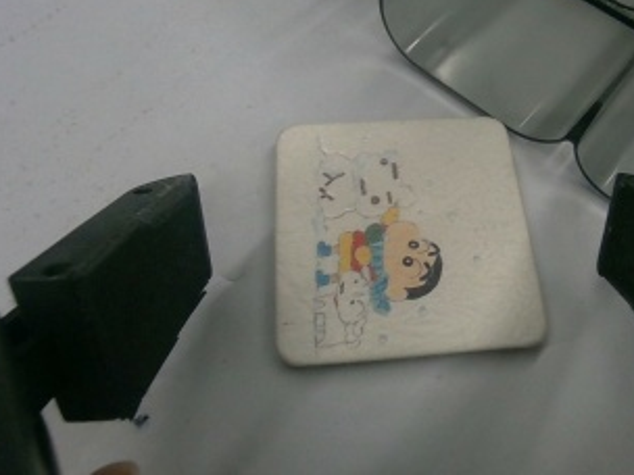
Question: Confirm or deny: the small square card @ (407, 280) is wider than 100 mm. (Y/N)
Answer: N

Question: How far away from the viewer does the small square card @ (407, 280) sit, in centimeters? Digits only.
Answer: 10.1

